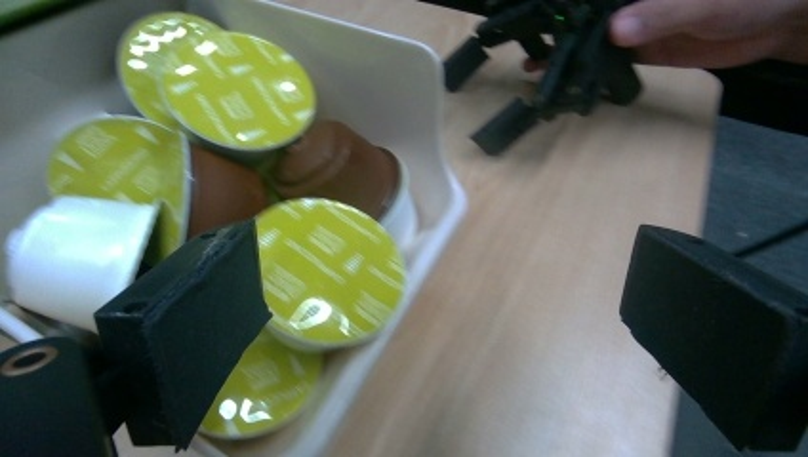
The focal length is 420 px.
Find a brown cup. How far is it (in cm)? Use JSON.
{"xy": [332, 166], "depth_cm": 16.0}
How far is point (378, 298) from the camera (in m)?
0.135
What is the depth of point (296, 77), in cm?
16.9
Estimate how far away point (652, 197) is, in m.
0.259
